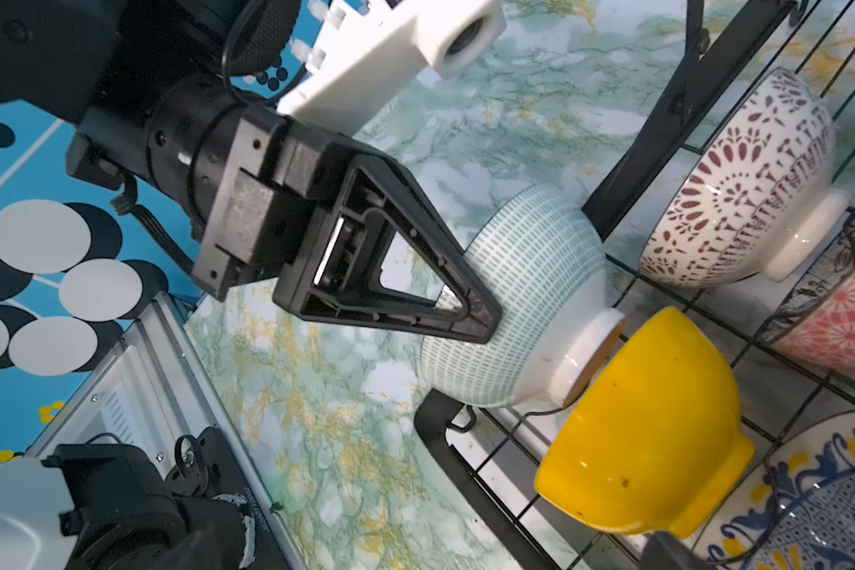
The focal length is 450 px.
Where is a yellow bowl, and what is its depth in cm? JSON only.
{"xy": [651, 452], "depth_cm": 18.2}
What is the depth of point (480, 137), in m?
0.420
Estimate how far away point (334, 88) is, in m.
0.172
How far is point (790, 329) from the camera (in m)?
0.194
